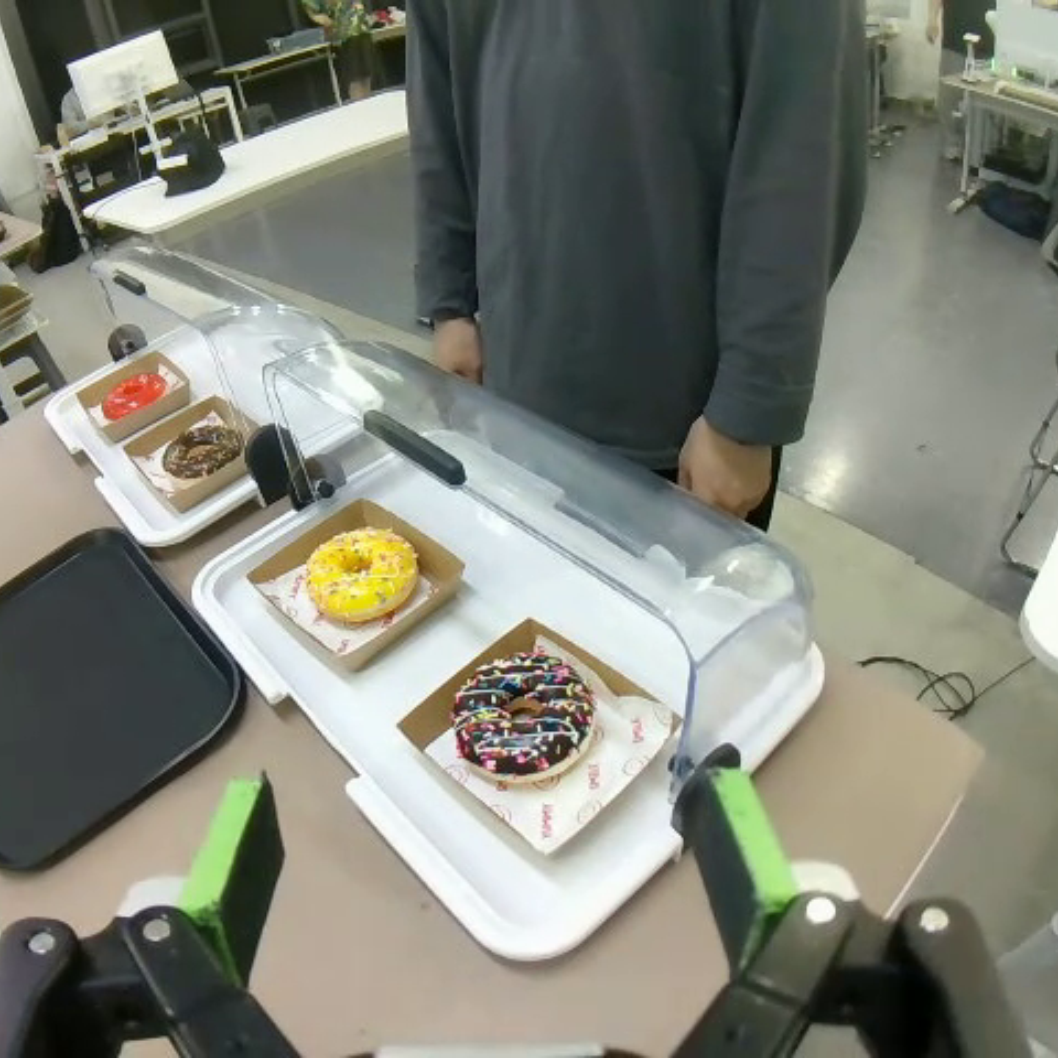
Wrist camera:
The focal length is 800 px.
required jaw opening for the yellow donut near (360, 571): 8.9 centimeters
